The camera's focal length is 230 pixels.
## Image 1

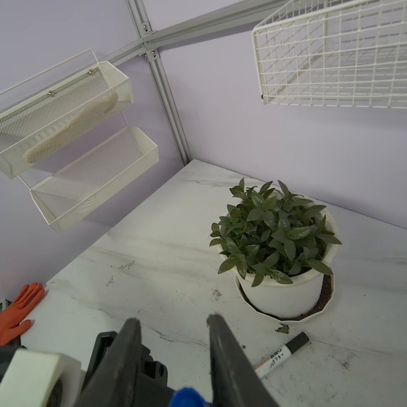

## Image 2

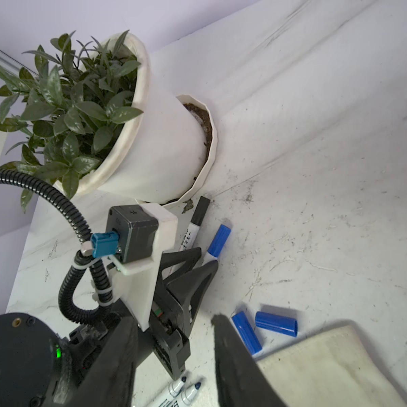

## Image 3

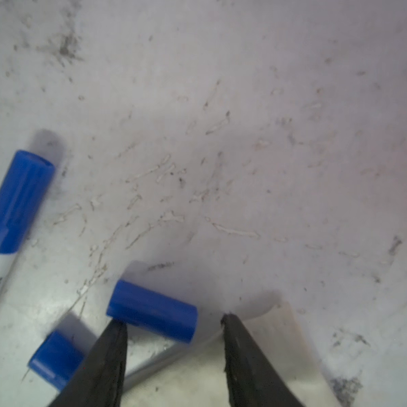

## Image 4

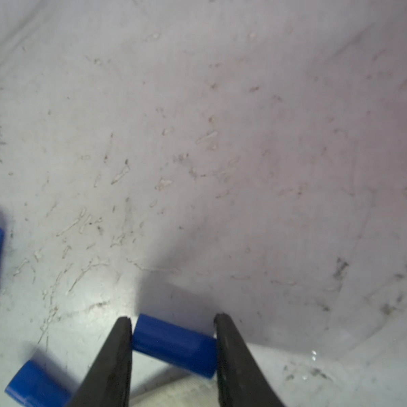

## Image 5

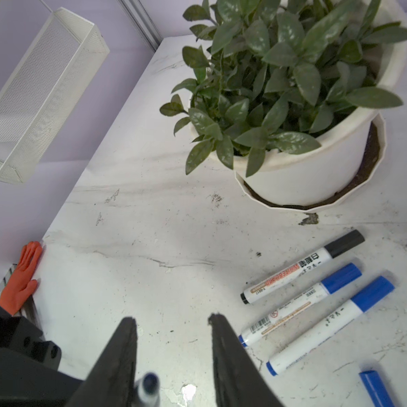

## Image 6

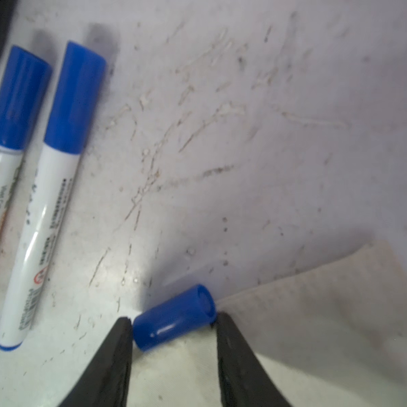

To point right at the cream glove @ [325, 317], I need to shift 5.6 centimetres right and 1.5 centimetres up.
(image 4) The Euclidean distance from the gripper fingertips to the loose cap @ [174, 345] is 0.7 centimetres.
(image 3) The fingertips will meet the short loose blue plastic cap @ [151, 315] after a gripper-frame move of 0.7 centimetres left, 1.0 centimetres up and 0.2 centimetres back.
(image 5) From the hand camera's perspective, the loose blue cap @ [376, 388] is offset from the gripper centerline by 12.5 centimetres down.
